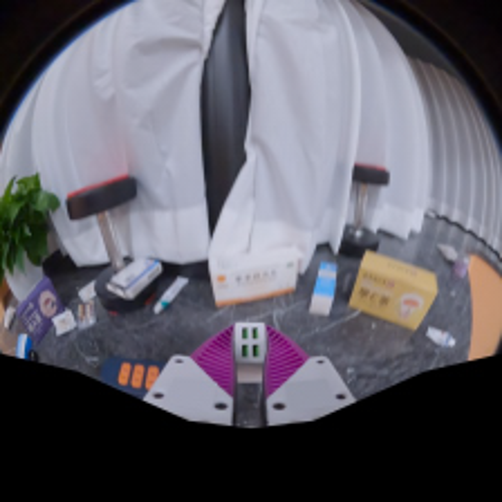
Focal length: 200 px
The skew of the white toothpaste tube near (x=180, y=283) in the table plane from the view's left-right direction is 79°.
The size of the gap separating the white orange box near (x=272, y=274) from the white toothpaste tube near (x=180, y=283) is 9.3 centimeters.
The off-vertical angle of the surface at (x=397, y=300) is 1°.
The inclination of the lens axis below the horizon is 28°.
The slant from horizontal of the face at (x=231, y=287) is 88°.
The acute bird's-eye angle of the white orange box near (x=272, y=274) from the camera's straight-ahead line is 75°.
